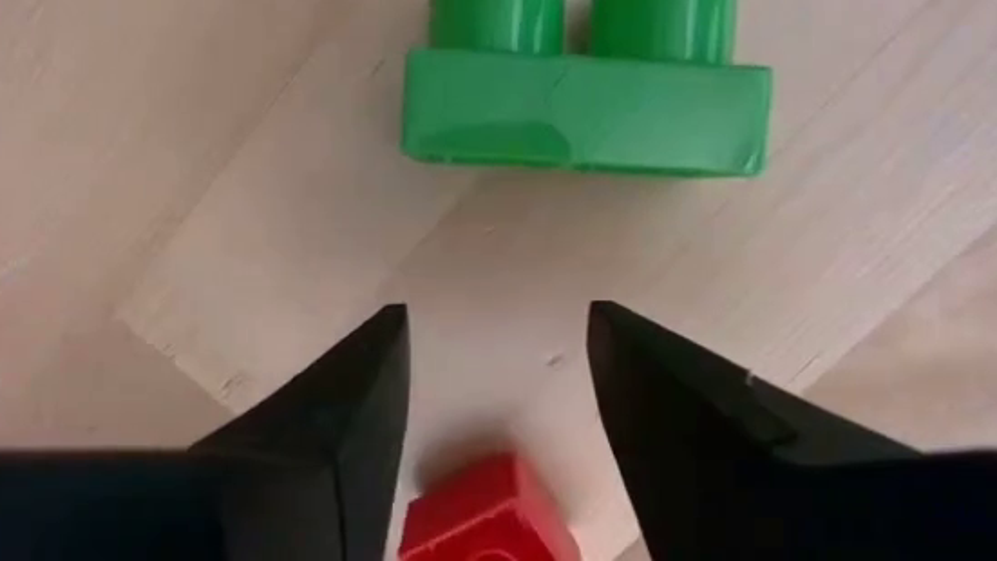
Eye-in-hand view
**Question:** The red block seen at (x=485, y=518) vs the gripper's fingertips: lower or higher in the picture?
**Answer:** lower

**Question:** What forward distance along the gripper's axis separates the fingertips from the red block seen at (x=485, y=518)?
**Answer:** 0.005m

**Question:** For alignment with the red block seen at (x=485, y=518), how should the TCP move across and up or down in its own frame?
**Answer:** right 0.003m; down 0.050m

